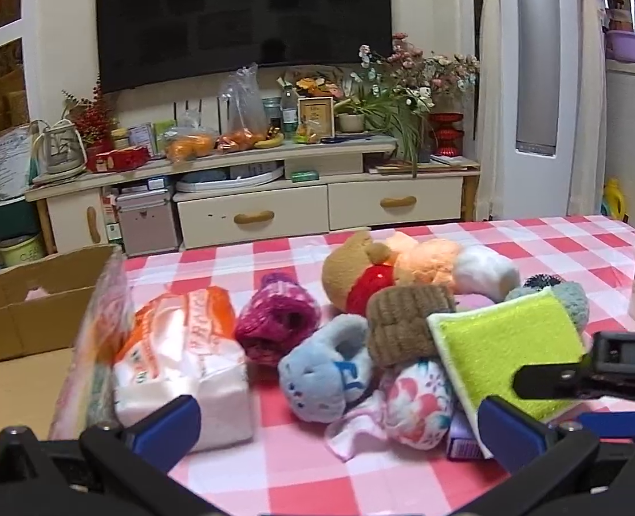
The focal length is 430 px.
the blue plush at (327, 374) z distance from camera (metres) ... 0.264
the lime-green sponge at (504, 351) camera range (metres) ... 0.249
nearest pick (the red-and-white checked cloth at (315, 477), the bear plush at (358, 271)) ... red-and-white checked cloth
